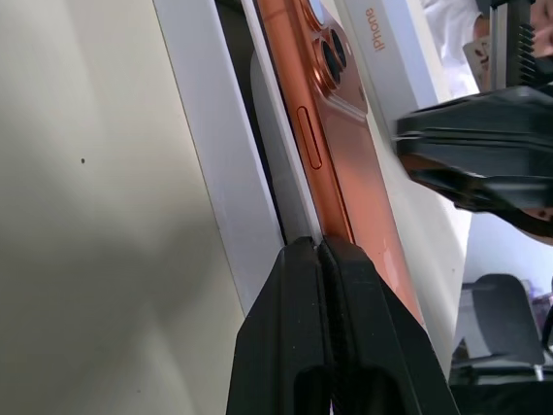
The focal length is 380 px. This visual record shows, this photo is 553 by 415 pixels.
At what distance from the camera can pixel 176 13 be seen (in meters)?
0.113

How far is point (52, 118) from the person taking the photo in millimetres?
84

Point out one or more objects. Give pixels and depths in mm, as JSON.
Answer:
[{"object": "phone", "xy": [333, 136], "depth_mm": 110}]

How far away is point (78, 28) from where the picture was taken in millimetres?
95

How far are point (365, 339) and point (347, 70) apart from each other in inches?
4.22

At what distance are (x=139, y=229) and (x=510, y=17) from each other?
0.471ft

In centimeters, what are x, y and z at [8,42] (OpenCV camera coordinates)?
(-5.6, -3.4, 8.0)

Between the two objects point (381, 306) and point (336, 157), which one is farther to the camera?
point (336, 157)

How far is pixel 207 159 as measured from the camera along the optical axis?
0.367 feet

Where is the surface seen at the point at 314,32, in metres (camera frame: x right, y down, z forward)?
(0.011, -0.052, 0.114)

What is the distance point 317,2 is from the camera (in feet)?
0.400

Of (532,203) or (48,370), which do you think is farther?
(532,203)

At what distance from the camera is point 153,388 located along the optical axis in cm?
8.5

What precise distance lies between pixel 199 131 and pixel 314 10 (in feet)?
0.170

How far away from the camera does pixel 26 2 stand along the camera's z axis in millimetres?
86

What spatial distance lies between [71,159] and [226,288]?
0.052 meters

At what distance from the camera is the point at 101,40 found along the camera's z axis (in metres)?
0.099

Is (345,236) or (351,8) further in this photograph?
(351,8)
